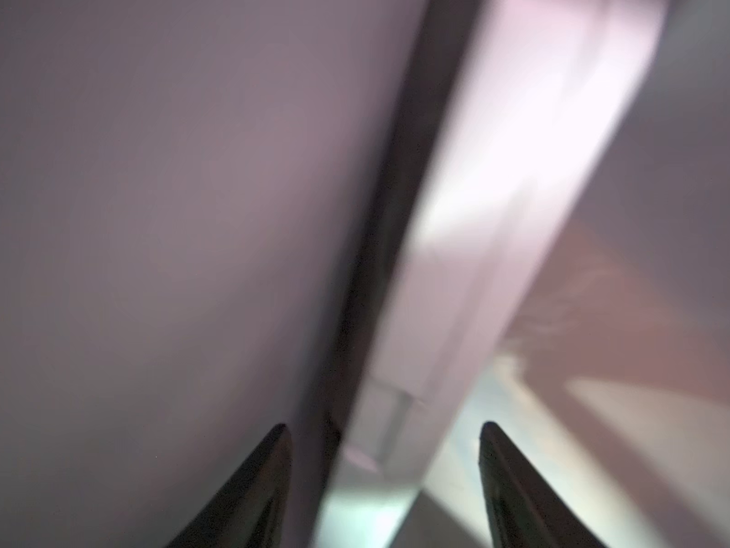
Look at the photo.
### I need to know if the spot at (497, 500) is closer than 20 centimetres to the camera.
Yes

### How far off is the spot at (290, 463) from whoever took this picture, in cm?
Depth: 9.7 centimetres.

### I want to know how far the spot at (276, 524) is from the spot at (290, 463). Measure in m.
They're about 0.014 metres apart.

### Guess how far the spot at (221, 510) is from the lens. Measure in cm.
Approximately 6.6 centimetres.

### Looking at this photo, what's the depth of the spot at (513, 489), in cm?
Its depth is about 6.9 centimetres.

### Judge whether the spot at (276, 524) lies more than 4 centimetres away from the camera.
Yes

